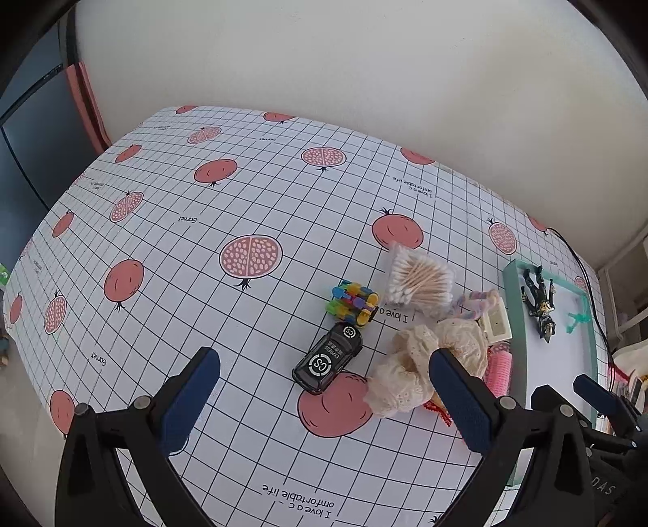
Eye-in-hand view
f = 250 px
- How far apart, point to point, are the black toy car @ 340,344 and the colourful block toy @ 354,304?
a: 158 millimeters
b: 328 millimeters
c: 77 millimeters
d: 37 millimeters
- d
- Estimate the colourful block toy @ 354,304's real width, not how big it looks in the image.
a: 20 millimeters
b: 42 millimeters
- b
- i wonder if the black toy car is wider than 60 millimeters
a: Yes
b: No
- b
